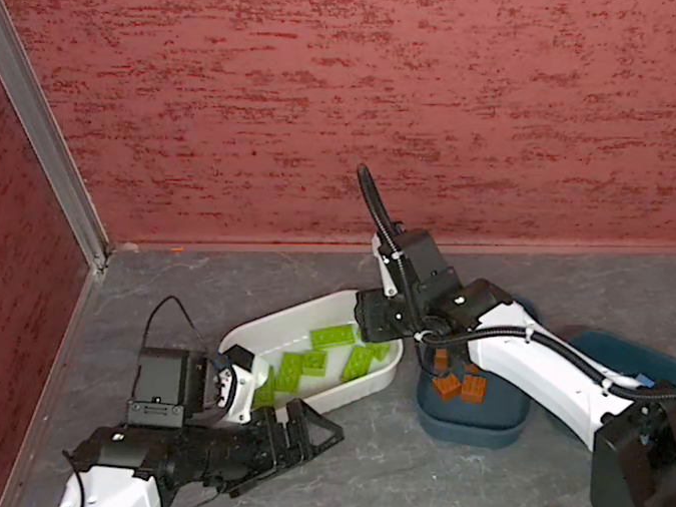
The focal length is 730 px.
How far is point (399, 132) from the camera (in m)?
1.10
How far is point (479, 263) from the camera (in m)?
1.24
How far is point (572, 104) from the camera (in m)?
1.06
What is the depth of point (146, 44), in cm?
99.0
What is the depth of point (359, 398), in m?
1.03
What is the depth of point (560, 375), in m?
0.67
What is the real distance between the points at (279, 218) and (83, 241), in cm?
33.7
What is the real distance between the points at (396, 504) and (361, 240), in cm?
51.4
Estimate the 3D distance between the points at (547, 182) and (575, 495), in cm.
49.9
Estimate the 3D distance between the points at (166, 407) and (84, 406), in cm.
47.5
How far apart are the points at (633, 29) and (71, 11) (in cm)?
74.8
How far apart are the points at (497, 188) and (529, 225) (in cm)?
10.2
